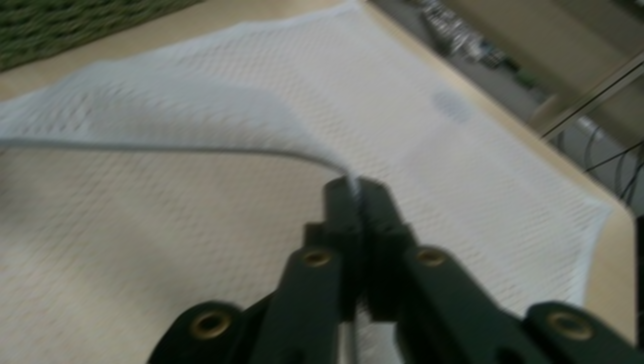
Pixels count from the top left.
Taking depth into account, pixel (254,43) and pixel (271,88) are five centimetres apart.
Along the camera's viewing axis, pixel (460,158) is thirty-two centimetres out.
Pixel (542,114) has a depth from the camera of one hundred nine centimetres.
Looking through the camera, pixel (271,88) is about twenty-eight centimetres away.
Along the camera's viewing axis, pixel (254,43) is thirty centimetres out.
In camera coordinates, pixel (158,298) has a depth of seventeen centimetres.
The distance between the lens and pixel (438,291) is six centimetres.
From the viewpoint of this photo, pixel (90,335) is sixteen centimetres away.
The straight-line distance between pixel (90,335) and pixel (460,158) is thirty-one centimetres.
